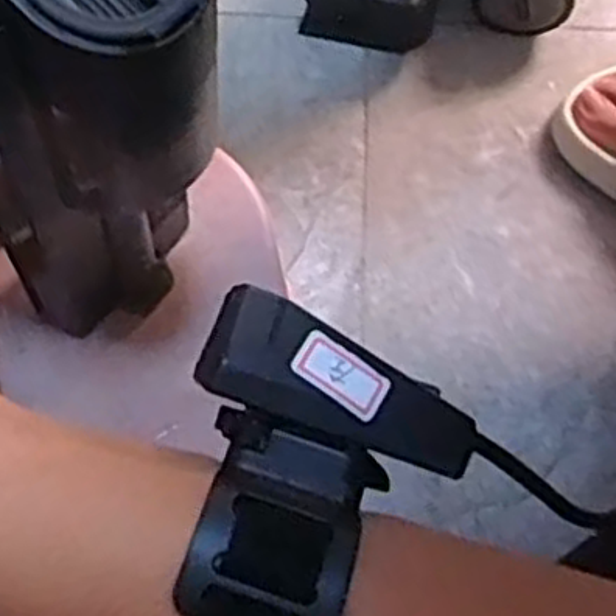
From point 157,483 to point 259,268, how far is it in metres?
0.370

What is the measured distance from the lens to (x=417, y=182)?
0.747 metres

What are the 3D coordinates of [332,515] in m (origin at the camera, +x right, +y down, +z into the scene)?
(0.005, 0.047, 0.228)

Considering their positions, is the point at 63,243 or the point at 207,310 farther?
the point at 207,310

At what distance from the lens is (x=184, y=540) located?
21.5cm

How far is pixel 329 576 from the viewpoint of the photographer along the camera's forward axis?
217 mm

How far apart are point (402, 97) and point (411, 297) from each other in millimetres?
172

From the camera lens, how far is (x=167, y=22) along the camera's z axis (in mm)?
303

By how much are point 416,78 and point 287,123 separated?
0.112m

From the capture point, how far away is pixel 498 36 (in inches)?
31.33

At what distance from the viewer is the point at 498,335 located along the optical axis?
0.702 metres

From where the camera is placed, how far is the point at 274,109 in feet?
2.482

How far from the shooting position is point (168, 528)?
21.7cm

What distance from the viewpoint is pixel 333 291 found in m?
0.710

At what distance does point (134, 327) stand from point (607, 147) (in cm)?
38.0

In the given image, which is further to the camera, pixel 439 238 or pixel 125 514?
pixel 439 238

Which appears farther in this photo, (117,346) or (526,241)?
(526,241)

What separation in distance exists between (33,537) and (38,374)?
0.358 meters

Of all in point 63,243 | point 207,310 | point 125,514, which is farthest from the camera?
point 207,310

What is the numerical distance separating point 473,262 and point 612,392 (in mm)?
128

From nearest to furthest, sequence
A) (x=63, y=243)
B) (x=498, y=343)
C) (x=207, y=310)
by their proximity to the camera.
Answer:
(x=63, y=243) < (x=207, y=310) < (x=498, y=343)

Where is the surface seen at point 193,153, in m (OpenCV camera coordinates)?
(-0.044, -0.060, 0.376)

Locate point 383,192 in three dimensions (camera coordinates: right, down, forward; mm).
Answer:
(55, -86, 739)
